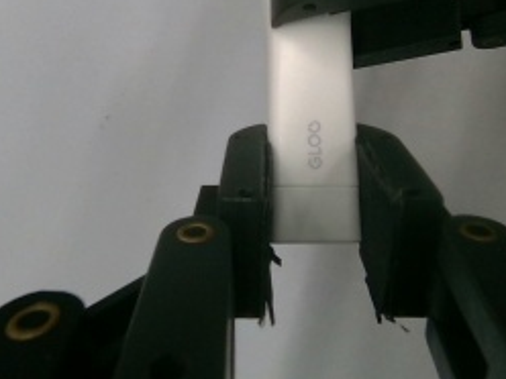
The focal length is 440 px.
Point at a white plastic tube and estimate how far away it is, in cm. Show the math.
Position in the image: (313, 121)
Edge pixels: (271, 69), (352, 64)
Size in pixels = √((352 - 271)² + (69 - 64)²) = 81 px
Physical size ≈ 1.6 cm
Depth = focal length · physical size / size in pixels = 440 · 1.6 / 81 = 8.7 cm
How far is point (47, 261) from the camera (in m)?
0.23
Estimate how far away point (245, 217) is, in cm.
7.2
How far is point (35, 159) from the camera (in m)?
0.24
